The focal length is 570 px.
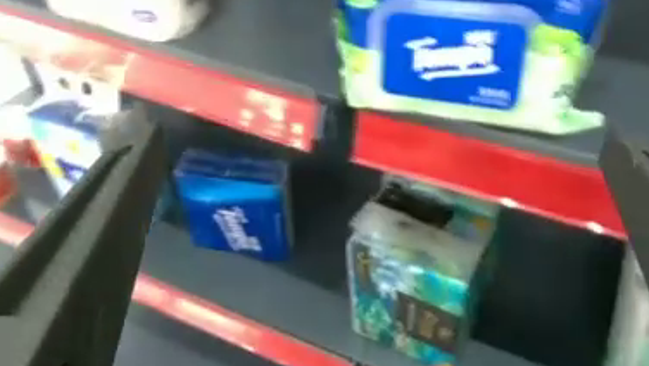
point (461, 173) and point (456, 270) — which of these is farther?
point (456, 270)

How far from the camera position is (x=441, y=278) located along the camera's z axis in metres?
0.56

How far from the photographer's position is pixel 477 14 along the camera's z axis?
1.186 feet

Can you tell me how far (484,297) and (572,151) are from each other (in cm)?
39.6

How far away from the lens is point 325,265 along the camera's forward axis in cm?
80.0

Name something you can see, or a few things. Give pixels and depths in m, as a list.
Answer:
- wet wipes pack (472,45): 0.368 m

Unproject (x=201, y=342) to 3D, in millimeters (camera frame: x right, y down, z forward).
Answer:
(-216, 280, 1014)

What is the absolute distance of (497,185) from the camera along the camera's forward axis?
38.9 cm

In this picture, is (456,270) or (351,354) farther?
(351,354)

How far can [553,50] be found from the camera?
1.163 ft

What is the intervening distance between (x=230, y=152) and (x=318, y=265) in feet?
0.65

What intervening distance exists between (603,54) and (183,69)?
0.34 meters

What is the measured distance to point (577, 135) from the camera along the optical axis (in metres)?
0.38

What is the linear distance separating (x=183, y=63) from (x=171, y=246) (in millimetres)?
432

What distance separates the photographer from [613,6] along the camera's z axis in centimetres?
51.0

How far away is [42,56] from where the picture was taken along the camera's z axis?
554mm

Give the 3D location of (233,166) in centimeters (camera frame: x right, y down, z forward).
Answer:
(-12.1, -2.2, 76.9)

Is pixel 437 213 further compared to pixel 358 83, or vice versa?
pixel 437 213
